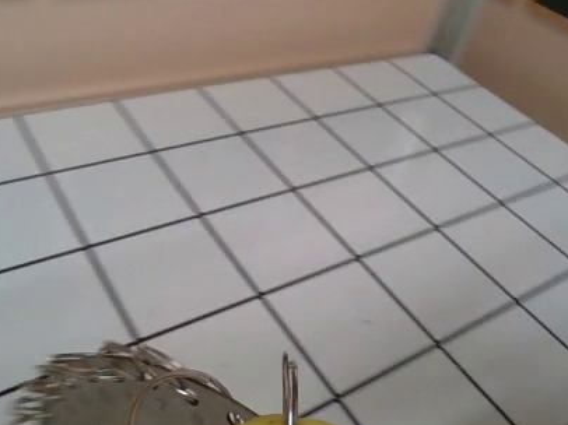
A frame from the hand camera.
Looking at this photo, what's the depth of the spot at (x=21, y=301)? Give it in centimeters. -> The spot at (x=21, y=301) sits about 38.3 centimeters away.
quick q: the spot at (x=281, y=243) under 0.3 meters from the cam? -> no
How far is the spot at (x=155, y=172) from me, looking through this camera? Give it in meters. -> Somewhere near 0.517 meters.
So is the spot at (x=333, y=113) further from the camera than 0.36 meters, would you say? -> yes
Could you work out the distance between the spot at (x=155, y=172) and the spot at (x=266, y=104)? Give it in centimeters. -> They're about 18.6 centimeters apart.
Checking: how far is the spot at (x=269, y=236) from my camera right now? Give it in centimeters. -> Looks like 47.8 centimeters.
